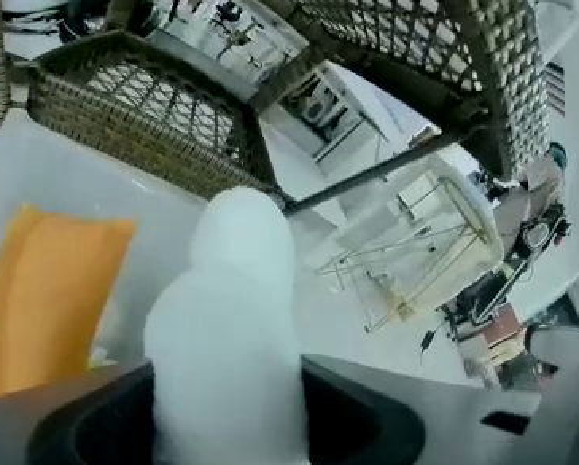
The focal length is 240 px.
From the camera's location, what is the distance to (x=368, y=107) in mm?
818

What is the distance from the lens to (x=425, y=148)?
0.257m

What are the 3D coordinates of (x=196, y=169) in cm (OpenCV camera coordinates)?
(-11.4, -8.1, 28.1)

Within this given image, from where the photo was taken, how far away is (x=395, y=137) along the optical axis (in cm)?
96.1

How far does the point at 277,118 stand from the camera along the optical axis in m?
1.376

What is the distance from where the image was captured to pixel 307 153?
1.567m

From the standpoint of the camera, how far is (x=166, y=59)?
419mm

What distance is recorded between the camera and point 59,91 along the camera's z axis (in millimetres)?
159

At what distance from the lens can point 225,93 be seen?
0.535 metres

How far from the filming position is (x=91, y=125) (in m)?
0.200

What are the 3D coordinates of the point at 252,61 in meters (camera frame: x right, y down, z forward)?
(-0.169, -0.989, 1.225)

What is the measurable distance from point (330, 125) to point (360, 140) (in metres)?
0.319

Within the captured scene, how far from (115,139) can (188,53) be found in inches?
45.98

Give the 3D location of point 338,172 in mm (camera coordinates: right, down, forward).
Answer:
(304, -365, 1498)
